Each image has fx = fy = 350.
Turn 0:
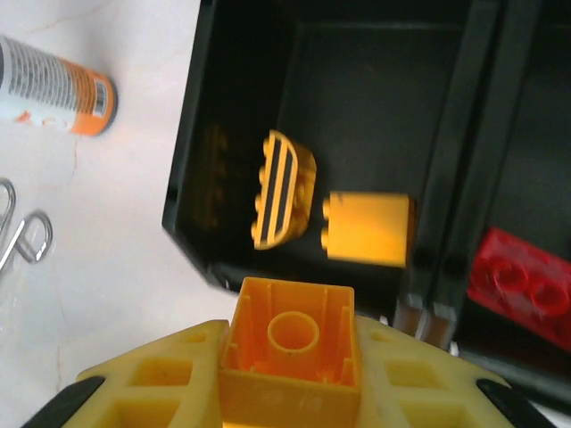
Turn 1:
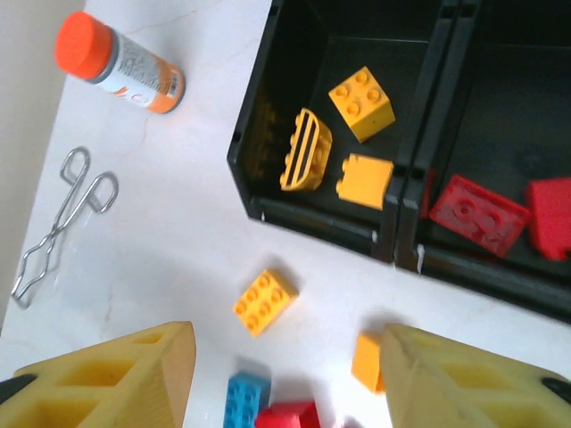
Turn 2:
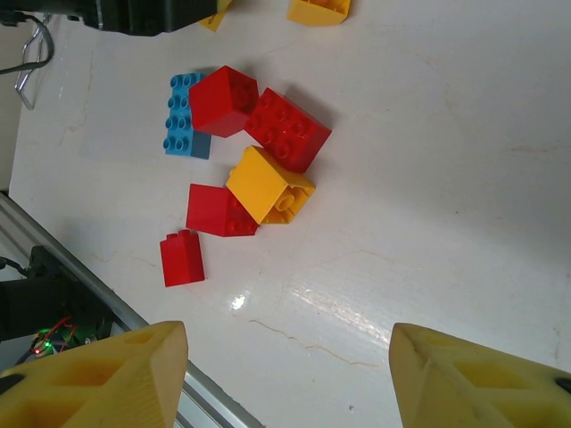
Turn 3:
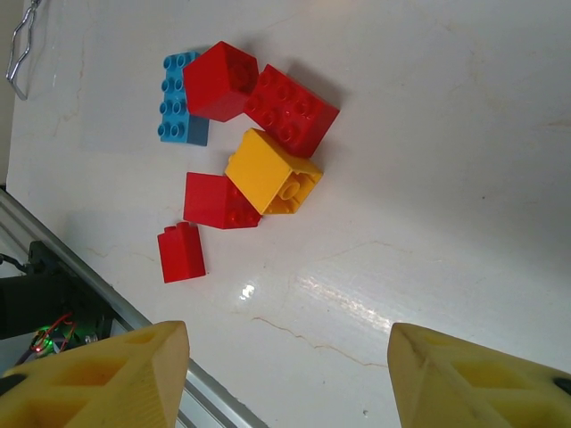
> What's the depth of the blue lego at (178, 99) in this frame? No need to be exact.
Depth: 0.25 metres.
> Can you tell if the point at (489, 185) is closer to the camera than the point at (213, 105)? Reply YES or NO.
YES
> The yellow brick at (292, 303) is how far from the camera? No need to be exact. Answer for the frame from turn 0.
The depth is 0.09 metres.
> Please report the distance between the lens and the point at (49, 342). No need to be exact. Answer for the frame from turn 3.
Roughly 0.38 metres from the viewpoint.
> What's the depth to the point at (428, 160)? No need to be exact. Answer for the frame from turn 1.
Roughly 0.18 metres from the viewpoint.
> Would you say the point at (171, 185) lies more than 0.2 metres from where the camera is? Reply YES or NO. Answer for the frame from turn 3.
YES
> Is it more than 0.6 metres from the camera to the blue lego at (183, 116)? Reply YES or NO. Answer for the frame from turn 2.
NO
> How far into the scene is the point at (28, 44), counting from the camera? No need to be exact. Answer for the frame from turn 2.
The point at (28, 44) sits about 0.49 metres away.
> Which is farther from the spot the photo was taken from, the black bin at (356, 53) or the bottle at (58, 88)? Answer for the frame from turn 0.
The bottle is farther.
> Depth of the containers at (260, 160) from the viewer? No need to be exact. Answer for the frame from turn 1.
Approximately 0.26 metres.
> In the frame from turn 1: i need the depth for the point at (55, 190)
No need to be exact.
The camera is 0.46 metres from the point at (55, 190).
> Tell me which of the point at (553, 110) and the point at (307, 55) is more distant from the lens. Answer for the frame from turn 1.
Farther: the point at (307, 55)
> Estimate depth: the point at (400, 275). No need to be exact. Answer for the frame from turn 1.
I'd estimate 0.26 metres.
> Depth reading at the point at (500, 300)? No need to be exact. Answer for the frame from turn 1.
Somewhere near 0.20 metres.
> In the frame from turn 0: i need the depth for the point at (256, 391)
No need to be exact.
Maybe 0.07 metres.
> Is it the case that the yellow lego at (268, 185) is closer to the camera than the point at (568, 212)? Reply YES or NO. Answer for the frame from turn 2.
NO
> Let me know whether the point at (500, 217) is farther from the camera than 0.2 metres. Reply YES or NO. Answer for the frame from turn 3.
NO
